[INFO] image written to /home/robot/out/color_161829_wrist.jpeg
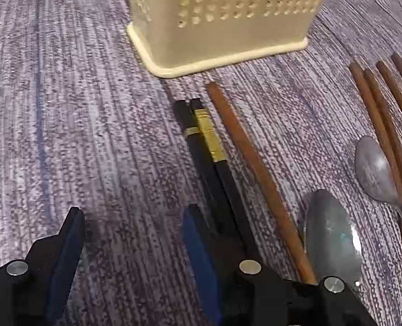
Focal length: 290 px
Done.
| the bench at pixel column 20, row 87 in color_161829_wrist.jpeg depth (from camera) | 5.9 in. |
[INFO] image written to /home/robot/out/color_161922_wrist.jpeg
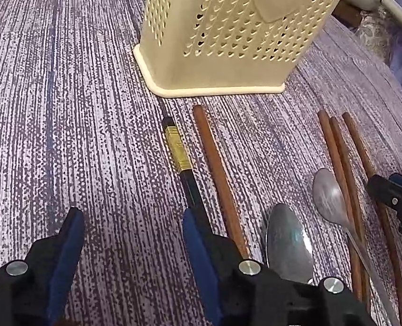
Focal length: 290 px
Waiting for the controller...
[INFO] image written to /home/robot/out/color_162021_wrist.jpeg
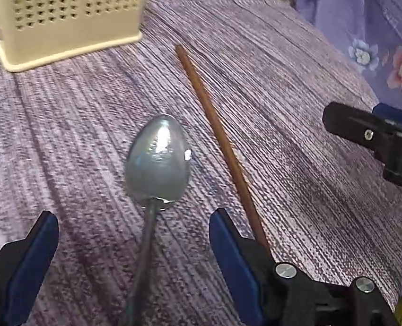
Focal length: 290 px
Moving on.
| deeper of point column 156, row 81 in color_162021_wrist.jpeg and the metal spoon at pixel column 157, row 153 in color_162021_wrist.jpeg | Point column 156, row 81 in color_162021_wrist.jpeg. |
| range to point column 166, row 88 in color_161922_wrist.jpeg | 7.8 in. |
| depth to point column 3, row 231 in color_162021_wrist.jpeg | 4.6 in. |
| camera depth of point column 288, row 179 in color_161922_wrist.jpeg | 7.8 in. |
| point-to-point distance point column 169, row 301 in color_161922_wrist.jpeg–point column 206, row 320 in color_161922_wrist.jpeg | 0.8 in. |
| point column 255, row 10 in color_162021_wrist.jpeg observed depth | 15.6 in. |
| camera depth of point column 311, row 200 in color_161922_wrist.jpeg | 7.7 in. |
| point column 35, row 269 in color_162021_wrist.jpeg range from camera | 3.1 in. |
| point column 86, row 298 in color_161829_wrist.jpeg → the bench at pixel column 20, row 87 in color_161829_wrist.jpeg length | 5.2 in. |
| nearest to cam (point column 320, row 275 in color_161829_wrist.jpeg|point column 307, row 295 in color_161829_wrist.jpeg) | Point column 307, row 295 in color_161829_wrist.jpeg. |
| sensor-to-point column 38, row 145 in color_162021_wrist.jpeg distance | 6.0 in. |
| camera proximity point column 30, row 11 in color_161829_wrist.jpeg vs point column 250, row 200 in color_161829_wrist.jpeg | Point column 250, row 200 in color_161829_wrist.jpeg. |
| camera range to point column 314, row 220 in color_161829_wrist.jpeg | 5.2 in. |
